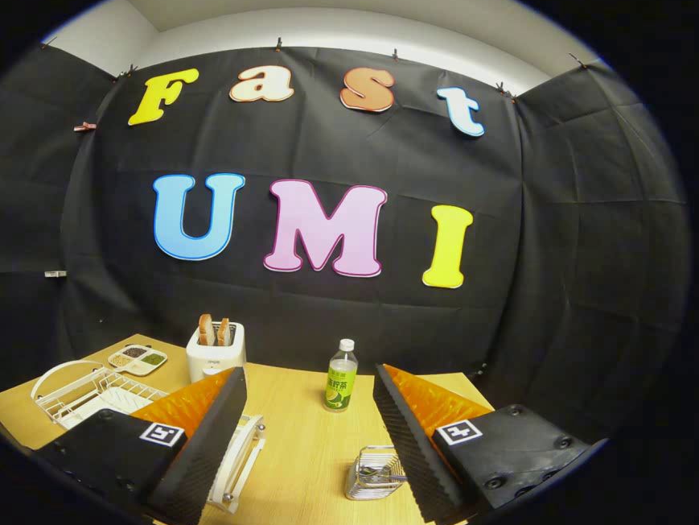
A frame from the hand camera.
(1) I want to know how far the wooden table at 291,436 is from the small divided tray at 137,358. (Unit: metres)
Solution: 0.477 m.
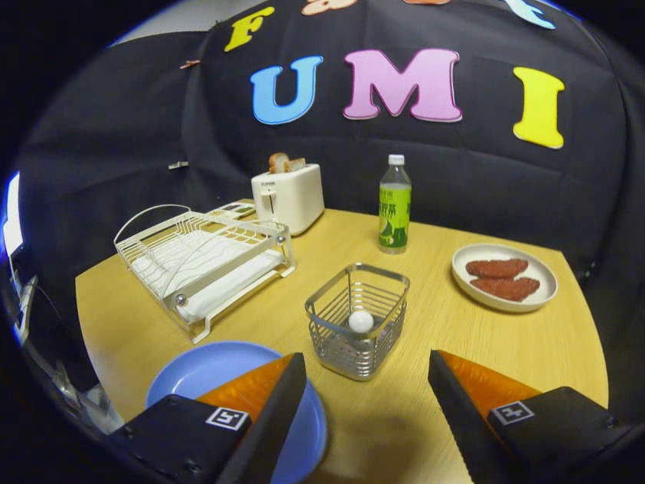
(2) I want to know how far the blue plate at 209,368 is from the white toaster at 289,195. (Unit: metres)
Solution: 0.412 m.
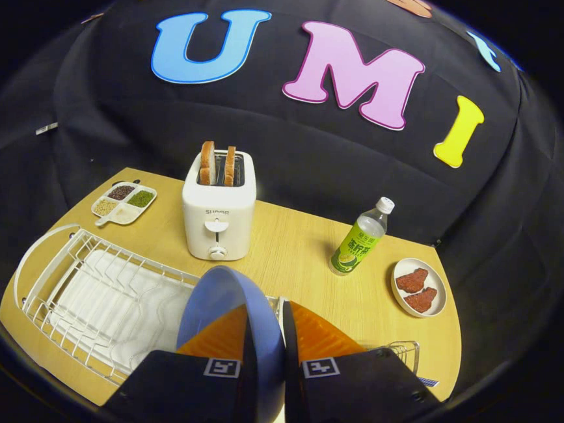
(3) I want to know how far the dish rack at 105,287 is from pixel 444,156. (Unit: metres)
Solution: 0.944 m.
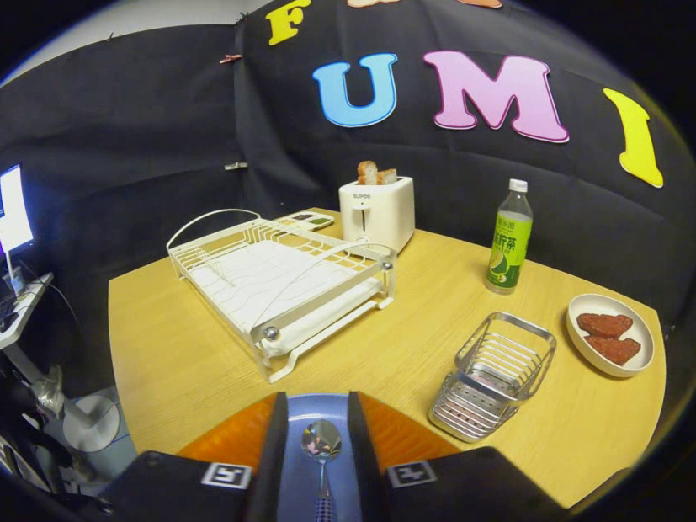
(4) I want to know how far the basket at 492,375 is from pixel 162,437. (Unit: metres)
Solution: 0.375 m.
